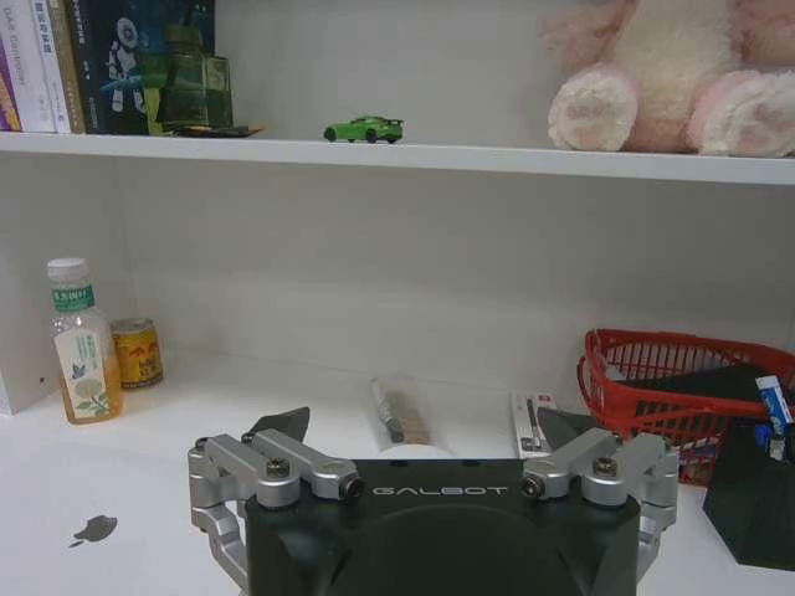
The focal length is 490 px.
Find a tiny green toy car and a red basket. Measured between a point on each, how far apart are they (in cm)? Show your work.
Tiny green toy car: at (363, 129), depth: about 46.4 cm
Red basket: at (670, 378), depth: about 63.0 cm
Difference across the image: about 46.7 cm
Depth difference = 63.0 - 46.4 = 16.6 cm
Total distance = sqrt(difference across the image^2 + depth difference^2) = sqrt(46.7^2 + 16.6^2) = 49.6 cm
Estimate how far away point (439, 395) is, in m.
0.706
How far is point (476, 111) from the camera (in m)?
0.613
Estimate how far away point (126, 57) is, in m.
0.536
